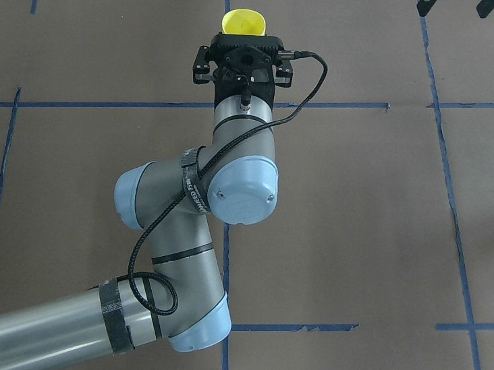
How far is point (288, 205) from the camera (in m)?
0.827
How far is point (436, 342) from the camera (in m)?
0.753
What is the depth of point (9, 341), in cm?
48.1
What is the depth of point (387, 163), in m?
0.857
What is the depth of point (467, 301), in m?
0.774
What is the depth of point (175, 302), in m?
0.522
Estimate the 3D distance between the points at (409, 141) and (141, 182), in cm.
54.3
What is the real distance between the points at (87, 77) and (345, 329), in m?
0.657
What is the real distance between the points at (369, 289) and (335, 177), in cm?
20.0
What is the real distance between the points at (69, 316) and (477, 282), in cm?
64.5
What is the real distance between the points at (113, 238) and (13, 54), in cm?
43.0
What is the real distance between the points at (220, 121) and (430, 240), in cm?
46.5
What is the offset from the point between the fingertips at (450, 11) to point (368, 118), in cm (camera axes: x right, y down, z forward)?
-4.5, 12.4, 24.4
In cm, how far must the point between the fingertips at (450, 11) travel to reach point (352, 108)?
28.1
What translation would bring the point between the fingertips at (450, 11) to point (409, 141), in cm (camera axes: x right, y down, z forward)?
2.6, 16.8, 22.7
